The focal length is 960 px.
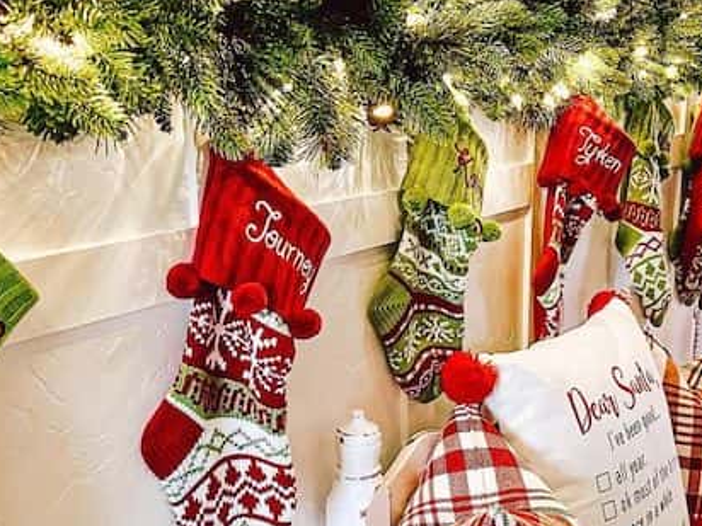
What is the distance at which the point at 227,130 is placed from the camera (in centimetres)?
97

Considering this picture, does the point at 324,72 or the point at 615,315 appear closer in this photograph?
the point at 324,72

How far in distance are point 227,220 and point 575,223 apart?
2.88 ft

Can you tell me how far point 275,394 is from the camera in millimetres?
1050

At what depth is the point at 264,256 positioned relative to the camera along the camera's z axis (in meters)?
1.02

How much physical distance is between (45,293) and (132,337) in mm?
133

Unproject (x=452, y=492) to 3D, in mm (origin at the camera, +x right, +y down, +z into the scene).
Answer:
(129, 293, 1208)

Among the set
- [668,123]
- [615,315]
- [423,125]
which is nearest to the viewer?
[423,125]

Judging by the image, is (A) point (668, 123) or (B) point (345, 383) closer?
(B) point (345, 383)

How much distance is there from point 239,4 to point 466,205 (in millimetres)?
503

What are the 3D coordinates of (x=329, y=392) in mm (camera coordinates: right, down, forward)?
(-28, 173, 1281)

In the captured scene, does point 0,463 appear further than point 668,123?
No

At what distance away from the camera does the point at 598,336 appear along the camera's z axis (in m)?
1.49

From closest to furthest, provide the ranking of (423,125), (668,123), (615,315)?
(423,125) < (615,315) < (668,123)

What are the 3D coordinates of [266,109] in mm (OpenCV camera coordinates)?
(-84, -154, 986)

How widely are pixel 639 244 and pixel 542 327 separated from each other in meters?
0.40

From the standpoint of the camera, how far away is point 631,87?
1759mm

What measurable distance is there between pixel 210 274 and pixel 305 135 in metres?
0.19

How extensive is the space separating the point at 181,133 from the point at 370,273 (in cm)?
39

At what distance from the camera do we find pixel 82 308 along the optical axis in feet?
3.08

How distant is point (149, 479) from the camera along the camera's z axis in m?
1.04

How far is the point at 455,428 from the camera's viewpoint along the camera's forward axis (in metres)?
1.28

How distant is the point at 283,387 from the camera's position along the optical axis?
3.47 feet
